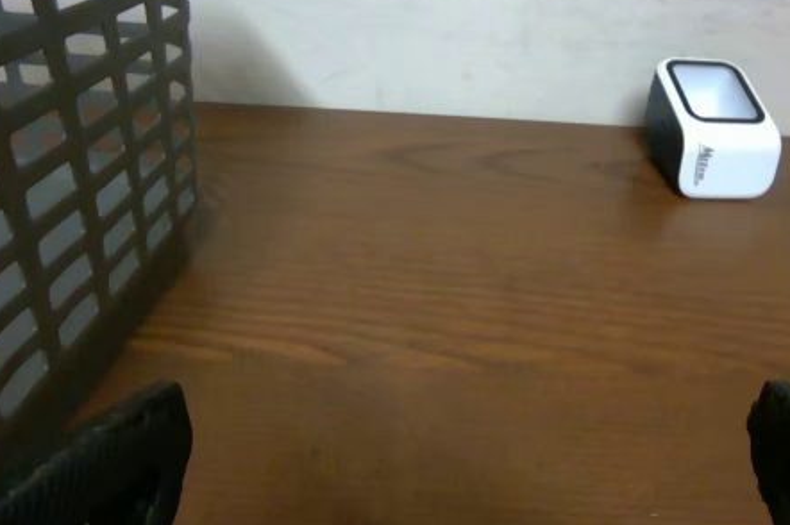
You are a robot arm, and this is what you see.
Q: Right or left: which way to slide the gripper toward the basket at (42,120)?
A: Left.
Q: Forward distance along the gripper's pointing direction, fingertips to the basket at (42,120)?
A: About 0.148 meters.
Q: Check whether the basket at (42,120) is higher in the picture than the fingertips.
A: Yes.
